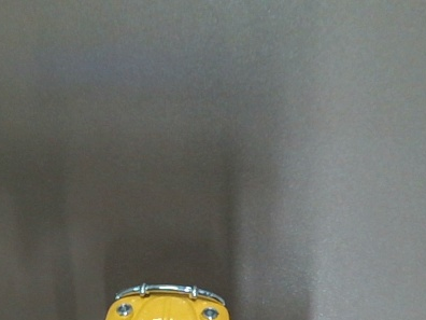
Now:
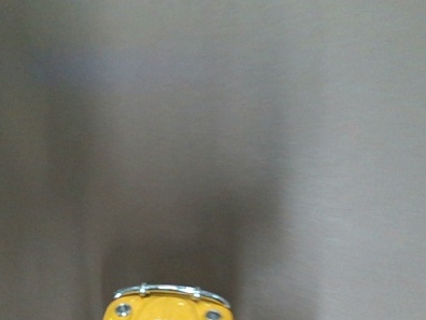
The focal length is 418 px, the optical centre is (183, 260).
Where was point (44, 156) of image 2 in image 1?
out of view
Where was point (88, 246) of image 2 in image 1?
out of view
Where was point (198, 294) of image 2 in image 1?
moved
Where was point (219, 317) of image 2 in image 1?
moved
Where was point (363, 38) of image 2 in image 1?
out of view
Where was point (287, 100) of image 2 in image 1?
out of view
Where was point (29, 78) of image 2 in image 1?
out of view
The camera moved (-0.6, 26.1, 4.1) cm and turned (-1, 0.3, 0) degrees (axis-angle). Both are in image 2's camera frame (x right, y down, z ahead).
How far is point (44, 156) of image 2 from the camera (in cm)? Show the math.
In image 1: out of view, so can't triangulate
Depth by eye ≈ 15.5 cm
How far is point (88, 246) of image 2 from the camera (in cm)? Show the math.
In image 1: out of view, so can't triangulate
Depth by eye ≈ 15.8 cm
